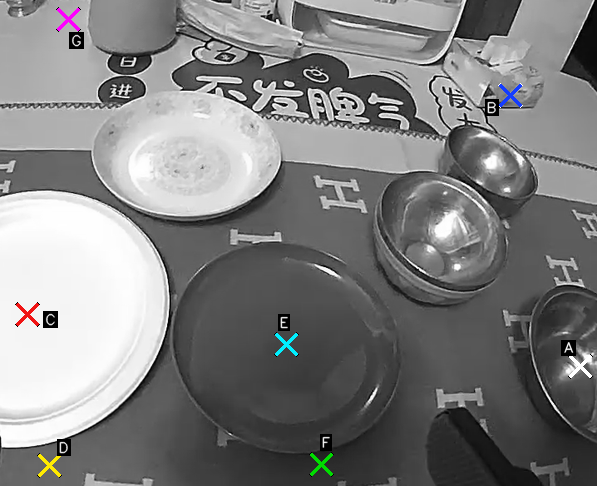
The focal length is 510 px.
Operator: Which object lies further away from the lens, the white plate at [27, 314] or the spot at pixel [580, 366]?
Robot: The spot at pixel [580, 366].
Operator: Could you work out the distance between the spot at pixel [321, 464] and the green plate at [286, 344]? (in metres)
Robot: 0.096 metres.
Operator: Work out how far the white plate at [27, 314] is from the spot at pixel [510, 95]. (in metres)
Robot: 0.670 metres.
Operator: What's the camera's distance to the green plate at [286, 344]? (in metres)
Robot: 0.386 metres.
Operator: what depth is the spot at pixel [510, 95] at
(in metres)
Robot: 0.678 metres.
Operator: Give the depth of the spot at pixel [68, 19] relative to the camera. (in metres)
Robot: 0.644 metres.
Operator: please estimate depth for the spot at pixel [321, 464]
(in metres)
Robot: 0.337 metres.
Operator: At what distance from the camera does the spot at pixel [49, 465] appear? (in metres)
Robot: 0.288 metres.
